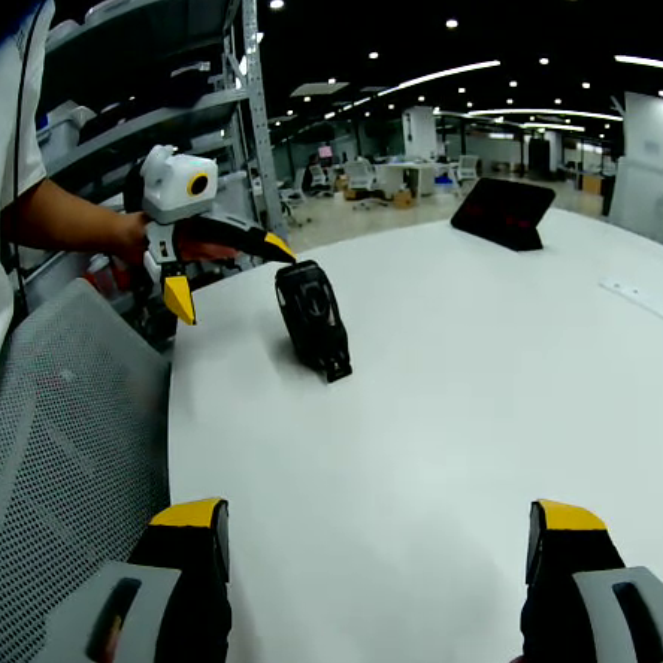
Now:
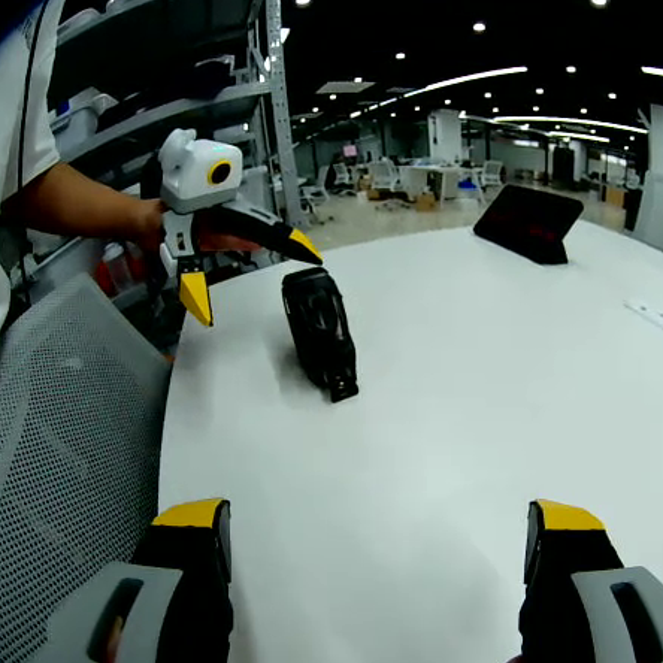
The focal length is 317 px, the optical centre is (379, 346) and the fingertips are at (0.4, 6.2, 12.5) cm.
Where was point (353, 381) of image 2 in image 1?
[347, 362]
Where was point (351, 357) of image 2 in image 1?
[344, 342]
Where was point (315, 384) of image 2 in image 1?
[311, 368]
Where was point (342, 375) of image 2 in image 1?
[336, 357]
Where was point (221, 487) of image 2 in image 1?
[222, 485]
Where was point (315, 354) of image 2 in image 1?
[310, 341]
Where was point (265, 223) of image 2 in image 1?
[241, 229]
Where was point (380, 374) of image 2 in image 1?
[372, 361]
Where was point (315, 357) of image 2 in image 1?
[310, 344]
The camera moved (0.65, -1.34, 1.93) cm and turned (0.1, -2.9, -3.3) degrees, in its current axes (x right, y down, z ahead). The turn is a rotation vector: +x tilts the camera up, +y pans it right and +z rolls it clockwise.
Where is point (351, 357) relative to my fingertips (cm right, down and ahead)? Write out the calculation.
In image 1: (344, 342)
Lens distortion: small
Without the rotation = (344, 342) rotated by (-0.1, 2.9, 3.3) degrees = (360, 341)
Parallax in y = 341 - 357 = -16 px
Pixels from centre = 341 - 346 = -5 px
Depth = (focal length × move down - pixels from centre × move ahead) / parallax = (317 × (-1.34) - (-5) × 1.93) / (-16) = (-424.78 - (-9.65)) / (-16) = -415.13 / (-16) = 25.9 cm
Right of the camera = (x - centre x) × depth / focal length = (351 - 379) × 25.9 / 317 = -2.3 cm
Down from the camera = (y - centre y) × depth / focal length = (357 - 346) × 25.9 / 317 = 0.9 cm
From the fingertips = (right, down, depth) - fingertips = (-2.3, 0.9, 25.9) - (0.4, 6.2, 12.5) = (-2.7, -5.3, 13.4) cm
Between the fingers? no
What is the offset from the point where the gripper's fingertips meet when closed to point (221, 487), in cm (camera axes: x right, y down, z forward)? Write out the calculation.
In image 1: (222, 485)
Lens distortion: too large to triangulate
Depth by eye ≈ 18.5 cm
Right of the camera ≈ -10.9 cm
Down from the camera ≈ 9.8 cm
From the fingertips = (right, down, depth) - fingertips = (-10.9, 9.8, 18.5) - (0.4, 6.2, 12.5) = (-11.3, 3.6, 6.0) cm
Between the fingers? no
